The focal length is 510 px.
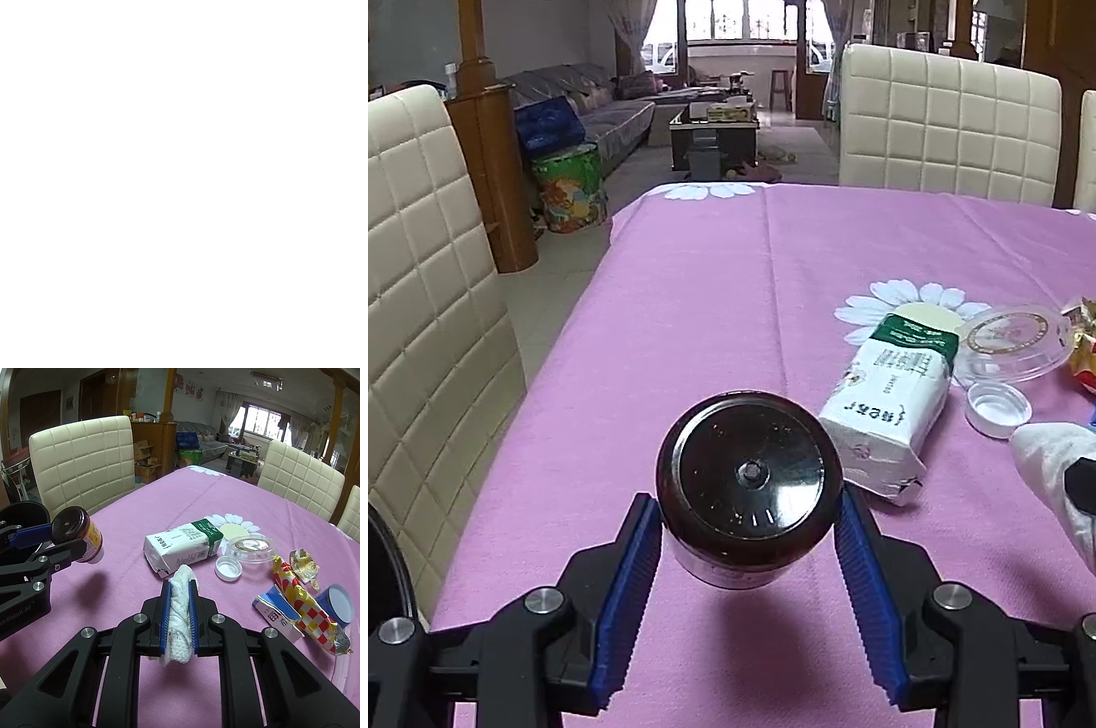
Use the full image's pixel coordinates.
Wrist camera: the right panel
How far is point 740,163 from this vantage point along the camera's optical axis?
124.68 inches

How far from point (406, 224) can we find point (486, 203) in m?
1.846

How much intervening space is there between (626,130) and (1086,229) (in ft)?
11.720

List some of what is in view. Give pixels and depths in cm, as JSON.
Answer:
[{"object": "brown bottle", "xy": [748, 485], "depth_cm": 11.1}]

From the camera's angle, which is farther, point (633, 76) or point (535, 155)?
point (633, 76)

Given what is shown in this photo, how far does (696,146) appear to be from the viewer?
10.033 ft

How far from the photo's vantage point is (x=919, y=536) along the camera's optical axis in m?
0.208

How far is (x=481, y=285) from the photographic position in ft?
1.844

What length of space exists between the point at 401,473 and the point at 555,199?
234.8cm

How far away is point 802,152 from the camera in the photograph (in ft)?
12.616

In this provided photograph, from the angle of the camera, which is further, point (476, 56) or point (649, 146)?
point (649, 146)

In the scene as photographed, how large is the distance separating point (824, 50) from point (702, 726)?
5.909 m

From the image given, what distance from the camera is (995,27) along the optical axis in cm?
175.7

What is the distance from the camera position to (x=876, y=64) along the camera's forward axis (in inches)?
26.68

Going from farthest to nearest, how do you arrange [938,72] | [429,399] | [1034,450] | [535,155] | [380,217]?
1. [535,155]
2. [938,72]
3. [429,399]
4. [380,217]
5. [1034,450]

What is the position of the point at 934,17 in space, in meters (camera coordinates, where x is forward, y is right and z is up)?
(3.297, 1.647, 2.907)

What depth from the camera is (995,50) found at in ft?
6.072

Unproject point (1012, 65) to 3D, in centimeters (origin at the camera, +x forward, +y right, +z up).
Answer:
(170.9, 120.6, 131.3)
